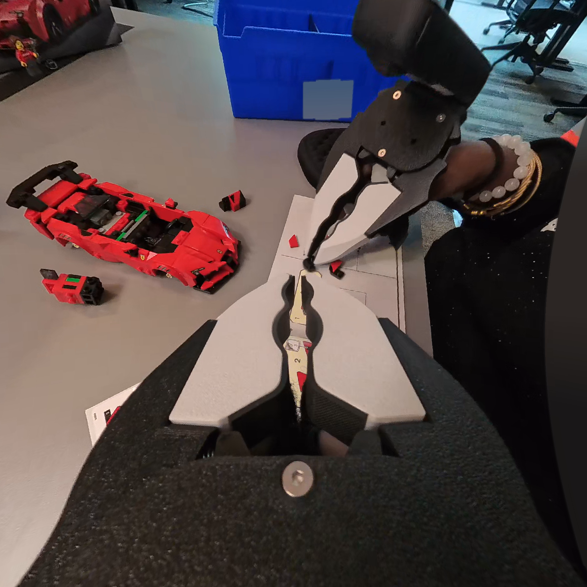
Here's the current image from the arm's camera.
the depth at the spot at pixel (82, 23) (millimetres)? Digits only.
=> 443
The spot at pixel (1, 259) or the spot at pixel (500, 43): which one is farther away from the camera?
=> spot at pixel (500, 43)
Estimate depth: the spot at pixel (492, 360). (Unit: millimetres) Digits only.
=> 208
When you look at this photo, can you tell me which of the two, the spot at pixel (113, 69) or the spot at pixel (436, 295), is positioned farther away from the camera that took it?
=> spot at pixel (113, 69)
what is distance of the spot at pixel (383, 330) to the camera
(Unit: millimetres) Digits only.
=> 90
